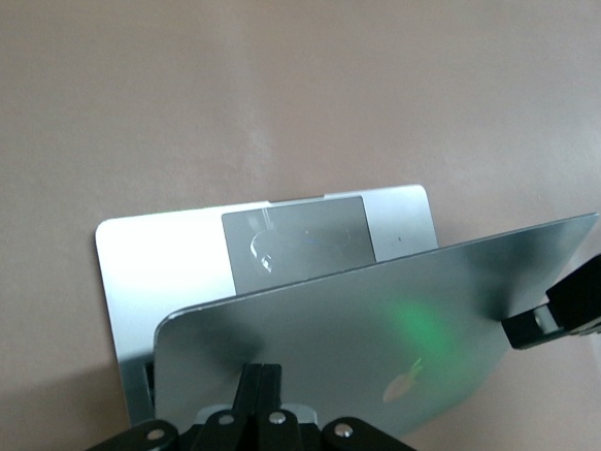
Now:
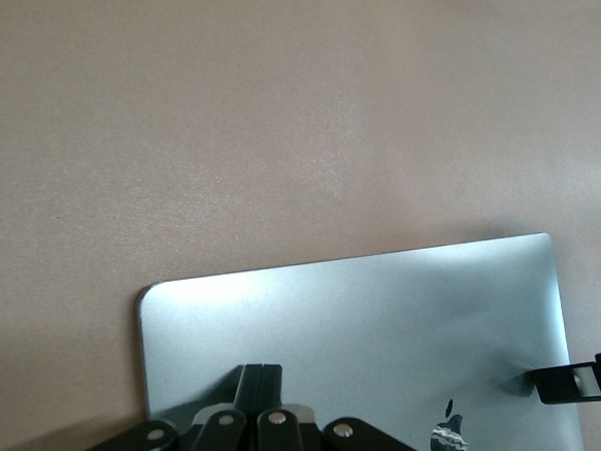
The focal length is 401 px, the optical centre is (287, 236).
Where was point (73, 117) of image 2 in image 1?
[51, 128]
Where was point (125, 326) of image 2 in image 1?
[92, 247]
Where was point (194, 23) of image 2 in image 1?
[123, 63]
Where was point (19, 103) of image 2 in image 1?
[20, 123]
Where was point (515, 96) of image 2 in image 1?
[392, 84]
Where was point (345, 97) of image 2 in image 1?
[238, 99]
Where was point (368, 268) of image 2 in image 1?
[260, 212]
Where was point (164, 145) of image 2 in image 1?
[109, 140]
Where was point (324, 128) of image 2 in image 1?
[222, 121]
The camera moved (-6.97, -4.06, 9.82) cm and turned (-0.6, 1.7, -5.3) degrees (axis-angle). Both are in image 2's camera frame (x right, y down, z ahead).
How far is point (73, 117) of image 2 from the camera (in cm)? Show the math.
In image 1: (51, 128)
Lens distortion: small
With the camera's turn undone = (51, 128) rotated by (0.6, -1.7, 5.3) degrees = (45, 99)
Parallax in x = 45 - 73 = -28 px
Pixels from centre = 45 - 287 = -242 px
Depth = (focal length * move right - pixels from centre * move ahead) / parallax = (401 * (-6.97) - (-242) * 9.82) / (-28) = (-2794.97 - (-2376.44)) / (-28) = -418.53 / (-28) = 14.9 cm
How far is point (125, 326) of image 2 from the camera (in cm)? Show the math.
In image 1: (92, 247)
Lens distortion: small
With the camera's turn undone = (92, 247) rotated by (0.6, -1.7, 5.3) degrees = (77, 224)
Parallax in y = 224 - 326 = -102 px
Pixels from centre = 224 - 236 = -12 px
Depth = (focal length * move down - pixels from centre * move ahead) / parallax = (401 * (-4.06) - (-12) * 9.82) / (-102) = (-1628.06 - (-117.84)) / (-102) = -1510.22 / (-102) = 14.8 cm
